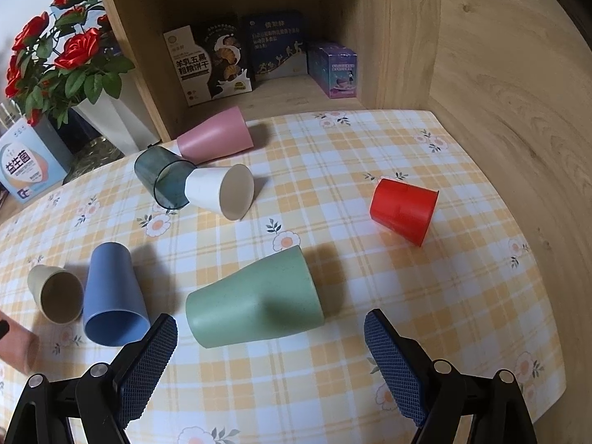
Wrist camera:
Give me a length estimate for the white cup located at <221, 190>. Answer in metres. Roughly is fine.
0.08 metres
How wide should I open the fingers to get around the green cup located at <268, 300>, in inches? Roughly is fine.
2 inches
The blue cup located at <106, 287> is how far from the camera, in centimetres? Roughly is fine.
20 centimetres
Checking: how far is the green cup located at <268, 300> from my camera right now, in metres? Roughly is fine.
0.18 metres
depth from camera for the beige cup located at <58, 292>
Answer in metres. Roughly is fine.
0.26 metres
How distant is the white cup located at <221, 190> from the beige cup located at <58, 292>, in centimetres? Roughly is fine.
27 centimetres
